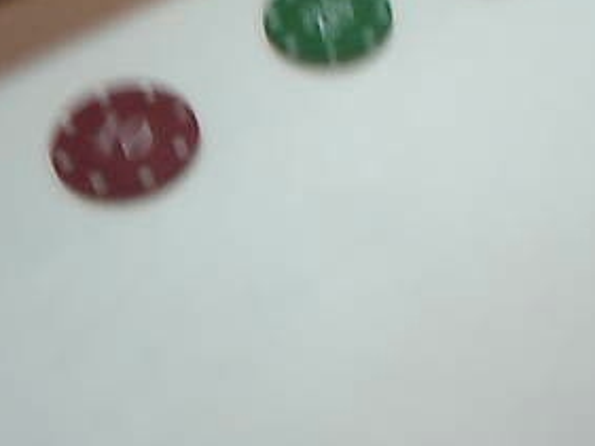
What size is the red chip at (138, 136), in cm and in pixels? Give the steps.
Actual span ≈ 3.9 cm
Edge pixels: (57, 177), (192, 110)
Span in the image = √((192 − 57)² + (177 − 110)²) = 151 px
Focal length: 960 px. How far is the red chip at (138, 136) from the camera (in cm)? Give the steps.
Depth = focal length × actual span ÷ span in the image = 960 × 3.9 ÷ 151 = 24.8 cm
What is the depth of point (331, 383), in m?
0.22
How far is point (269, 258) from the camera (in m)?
0.24
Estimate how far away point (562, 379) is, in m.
0.23
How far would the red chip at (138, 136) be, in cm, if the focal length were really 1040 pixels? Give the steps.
Depth = focal length × actual span ÷ span in the image = 1040 × 3.9 ÷ 151 = 26.9 cm
